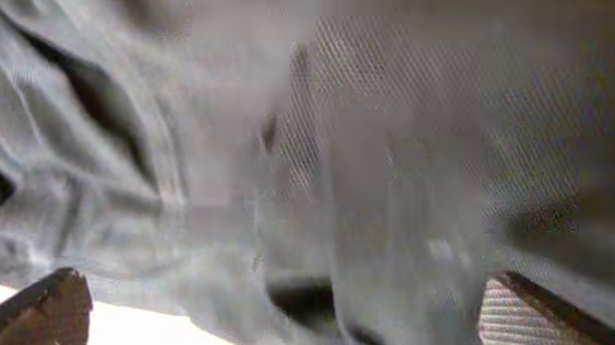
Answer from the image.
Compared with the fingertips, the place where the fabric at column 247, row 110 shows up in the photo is higher.
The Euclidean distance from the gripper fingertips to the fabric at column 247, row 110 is 7.3 centimeters.
